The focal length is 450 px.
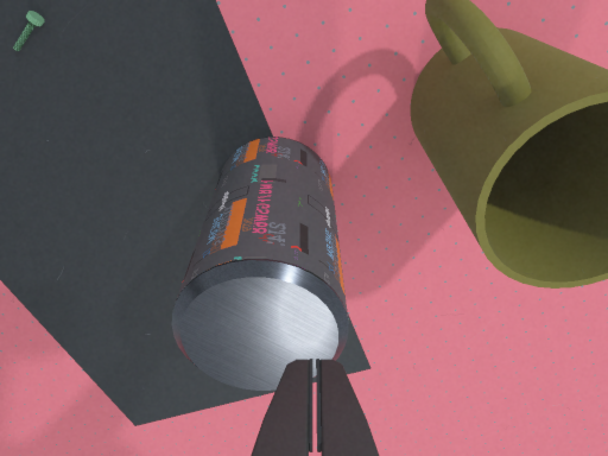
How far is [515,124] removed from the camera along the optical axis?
142 millimetres

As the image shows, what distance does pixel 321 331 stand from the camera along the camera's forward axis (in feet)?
0.541

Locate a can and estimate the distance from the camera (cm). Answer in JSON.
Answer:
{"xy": [265, 270], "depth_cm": 15.2}

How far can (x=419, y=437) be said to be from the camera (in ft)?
1.325

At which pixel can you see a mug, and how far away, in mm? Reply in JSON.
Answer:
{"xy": [482, 131], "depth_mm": 157}

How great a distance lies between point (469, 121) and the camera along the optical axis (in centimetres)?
16.8

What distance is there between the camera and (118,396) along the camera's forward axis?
372 mm

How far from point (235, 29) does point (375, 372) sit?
26.6 cm

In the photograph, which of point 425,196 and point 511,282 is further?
point 511,282

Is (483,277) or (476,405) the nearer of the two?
(483,277)

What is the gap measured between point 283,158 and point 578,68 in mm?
127

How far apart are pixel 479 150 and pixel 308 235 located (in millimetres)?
68

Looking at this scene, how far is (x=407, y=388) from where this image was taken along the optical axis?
368 millimetres

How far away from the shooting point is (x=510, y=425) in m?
0.395

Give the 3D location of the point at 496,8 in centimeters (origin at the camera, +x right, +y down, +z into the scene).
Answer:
(9.3, -10.6, 21.9)

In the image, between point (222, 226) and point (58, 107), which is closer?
point (222, 226)

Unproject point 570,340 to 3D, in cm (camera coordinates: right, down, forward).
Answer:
(19.9, 8.4, 33.9)

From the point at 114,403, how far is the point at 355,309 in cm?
22.0

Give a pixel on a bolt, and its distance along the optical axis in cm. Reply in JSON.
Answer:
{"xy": [30, 26], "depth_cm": 21.8}

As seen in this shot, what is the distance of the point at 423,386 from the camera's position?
36.7 cm
